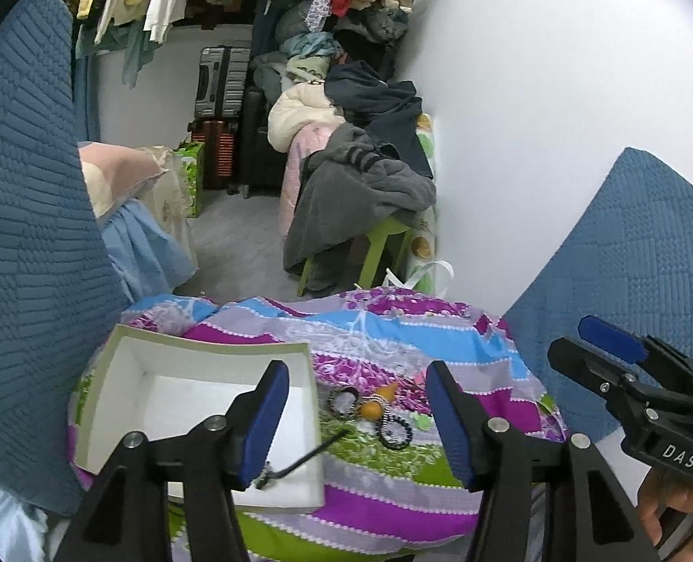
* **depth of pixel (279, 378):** 0.106 m
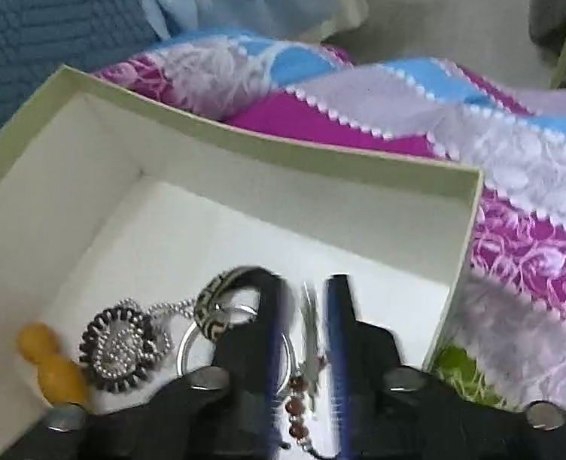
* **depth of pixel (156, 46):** 0.360 m
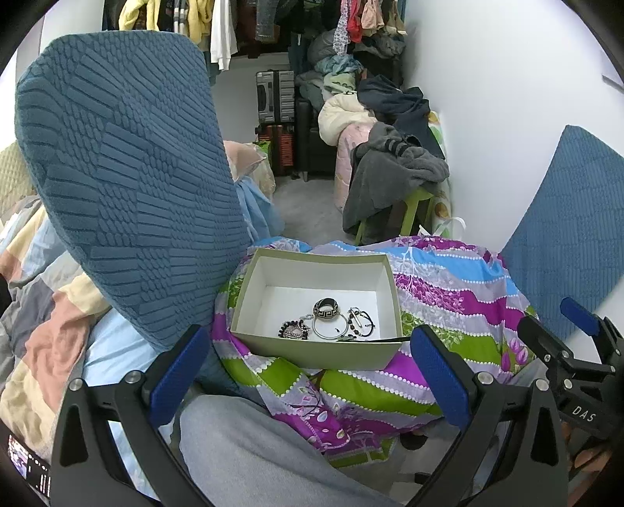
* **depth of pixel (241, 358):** 0.302 m
